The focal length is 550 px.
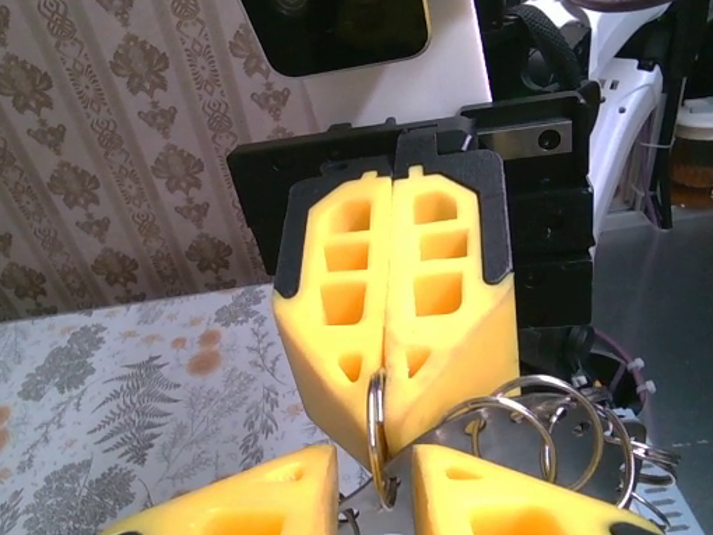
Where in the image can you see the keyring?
[375, 423]

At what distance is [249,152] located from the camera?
0.153m

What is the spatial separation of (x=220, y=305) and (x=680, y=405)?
1.781ft

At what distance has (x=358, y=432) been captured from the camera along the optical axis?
0.318ft

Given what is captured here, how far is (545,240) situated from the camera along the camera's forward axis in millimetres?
157

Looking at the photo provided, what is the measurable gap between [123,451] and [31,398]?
16.8 cm

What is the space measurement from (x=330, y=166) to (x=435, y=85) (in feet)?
0.123

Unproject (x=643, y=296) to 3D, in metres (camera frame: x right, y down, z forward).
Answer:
(0.335, 0.034, 0.626)

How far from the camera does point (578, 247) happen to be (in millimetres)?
157

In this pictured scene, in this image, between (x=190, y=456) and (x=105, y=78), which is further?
(x=105, y=78)

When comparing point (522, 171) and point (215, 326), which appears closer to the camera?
point (522, 171)

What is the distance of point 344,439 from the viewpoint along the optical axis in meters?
0.104

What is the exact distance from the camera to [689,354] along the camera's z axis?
552 millimetres

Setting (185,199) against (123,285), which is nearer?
(185,199)

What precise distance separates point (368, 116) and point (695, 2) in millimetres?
378

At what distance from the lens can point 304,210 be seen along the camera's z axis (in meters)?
0.131

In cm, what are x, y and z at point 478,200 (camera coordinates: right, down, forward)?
(2.7, -1.5, 12.0)

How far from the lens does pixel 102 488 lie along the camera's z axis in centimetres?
52.6
